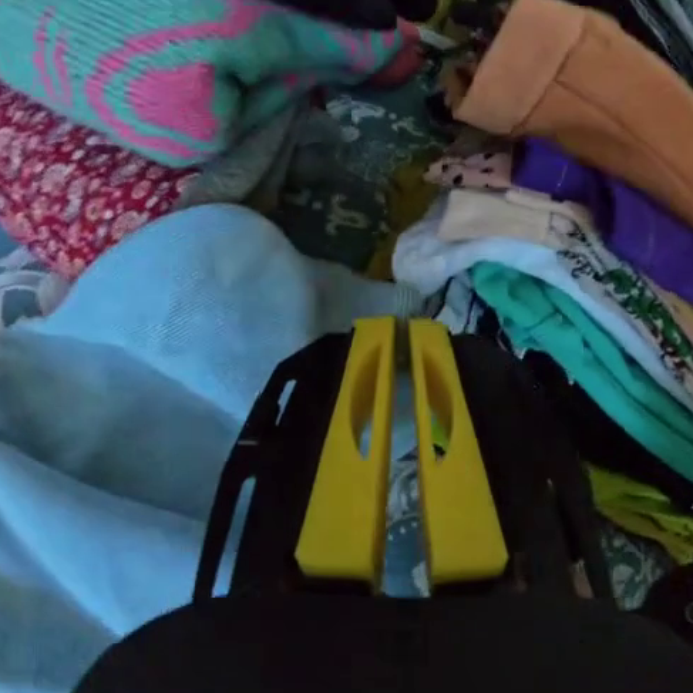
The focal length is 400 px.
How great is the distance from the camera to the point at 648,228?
16.1 centimetres

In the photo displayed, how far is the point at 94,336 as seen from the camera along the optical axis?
25.0 centimetres

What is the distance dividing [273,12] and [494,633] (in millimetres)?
275

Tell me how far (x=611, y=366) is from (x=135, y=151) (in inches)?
12.85

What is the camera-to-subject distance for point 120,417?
0.26 m

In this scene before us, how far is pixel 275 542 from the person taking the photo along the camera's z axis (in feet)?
0.22

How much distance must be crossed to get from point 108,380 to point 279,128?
0.741 feet

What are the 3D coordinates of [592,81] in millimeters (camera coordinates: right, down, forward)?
(120, -135, 150)

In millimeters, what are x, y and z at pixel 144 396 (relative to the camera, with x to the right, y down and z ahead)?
(-144, 35, 267)

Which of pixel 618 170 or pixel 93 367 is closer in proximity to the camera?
pixel 618 170

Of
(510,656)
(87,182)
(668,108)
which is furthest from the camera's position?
(87,182)

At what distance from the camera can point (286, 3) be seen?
0.595 feet

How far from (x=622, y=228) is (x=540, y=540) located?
16.8cm

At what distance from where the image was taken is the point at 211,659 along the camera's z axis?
47 mm

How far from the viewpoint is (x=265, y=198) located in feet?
0.94

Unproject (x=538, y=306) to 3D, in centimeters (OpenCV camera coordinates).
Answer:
(11.9, -2.5, 23.0)

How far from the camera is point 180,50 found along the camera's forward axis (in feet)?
0.53

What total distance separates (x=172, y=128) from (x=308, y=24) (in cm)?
11.5

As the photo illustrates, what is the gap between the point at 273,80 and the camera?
24.5 centimetres

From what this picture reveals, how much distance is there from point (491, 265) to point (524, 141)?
0.258 feet

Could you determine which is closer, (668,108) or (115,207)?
(668,108)

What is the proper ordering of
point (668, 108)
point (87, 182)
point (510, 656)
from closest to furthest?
point (510, 656) < point (668, 108) < point (87, 182)
